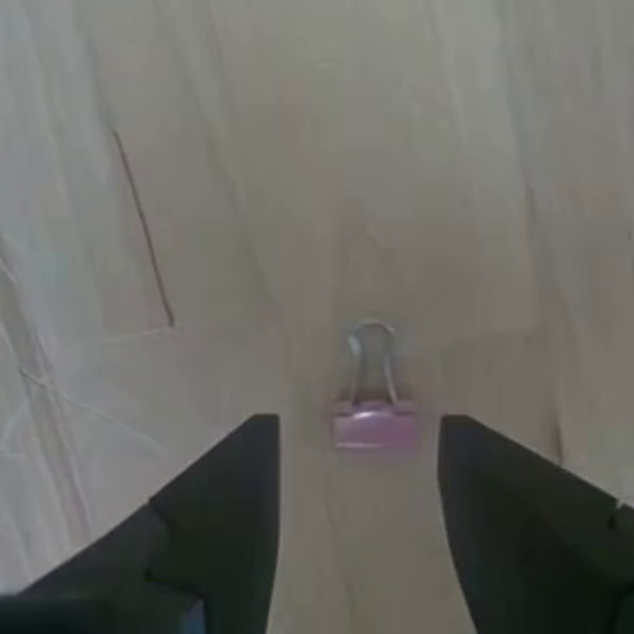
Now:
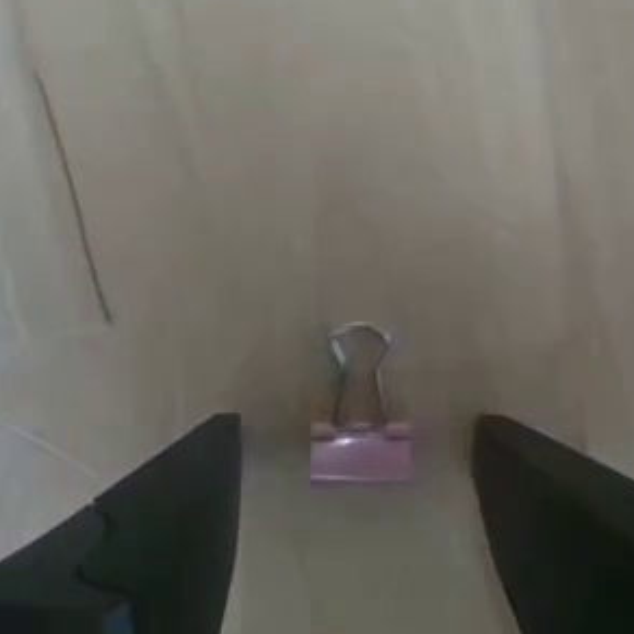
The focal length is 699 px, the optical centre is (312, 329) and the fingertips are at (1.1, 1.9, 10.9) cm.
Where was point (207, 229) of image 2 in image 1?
[249, 248]
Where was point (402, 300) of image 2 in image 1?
[404, 302]
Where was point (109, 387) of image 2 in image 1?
[175, 378]
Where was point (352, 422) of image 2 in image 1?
[367, 401]
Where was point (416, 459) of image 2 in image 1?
[419, 430]
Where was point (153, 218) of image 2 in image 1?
[206, 239]
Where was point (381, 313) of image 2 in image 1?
[387, 310]
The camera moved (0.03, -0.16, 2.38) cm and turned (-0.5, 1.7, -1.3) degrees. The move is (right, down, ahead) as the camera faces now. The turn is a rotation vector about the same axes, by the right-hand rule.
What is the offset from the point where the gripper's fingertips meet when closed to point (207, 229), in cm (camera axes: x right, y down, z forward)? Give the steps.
In image 1: (249, 248)
Lens distortion: small
Corrected for the turn = (249, 248) rotated by (0.5, -1.7, 1.3) degrees = (230, 240)
Parallax in x = 230 − 207 = 23 px
Pixels from centre = 230 − 312 = -82 px
Depth = (focal length × move right − pixels from centre × move ahead) / parallax = (699 × 0.03 − (-82) × 2.38) / 23 = (20.97 − (-195.16)) / 23 = 216.13 / 23 = 9.4 cm
Right of the camera = (x − centre x) × depth / focal length = (207 − 312) × 9.4 / 699 = -1.4 cm
Down from the camera = (y − centre y) × depth / focal length = (229 − 329) × 9.4 / 699 = -1.3 cm
From the fingertips = (right, down, depth) − fingertips = (-1.4, -1.3, 9.4) − (1.1, 1.9, 10.9) = (-2.5, -3.2, -1.5) cm
Between the fingers? no
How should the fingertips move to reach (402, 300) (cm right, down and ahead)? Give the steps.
In image 1: (404, 302)
Lens distortion: small
Corrected for the turn = (404, 302) rotated by (0.5, -1.7, 1.3) degrees = (384, 298)
Parallax in x = 384 − 402 = -18 px
Pixels from centre = 384 − 312 = 72 px
Depth = (focal length × move right − pixels from centre × move ahead) / parallax = (699 × 0.03 − 72 × 2.38) / (-18) = (20.97 − 171.36) / (-18) = -150.39 / (-18) = 8.4 cm
Right of the camera = (x − centre x) × depth / focal length = (402 − 312) × 8.4 / 699 = 1.1 cm
Down from the camera = (y − centre y) × depth / focal length = (300 − 329) × 8.4 / 699 = -0.3 cm
From the fingertips = (right, down, depth) − fingertips = (1.1, -0.3, 8.4) − (1.1, 1.9, 10.9) = (0.0, -2.2, -2.5) cm
Between the fingers? no
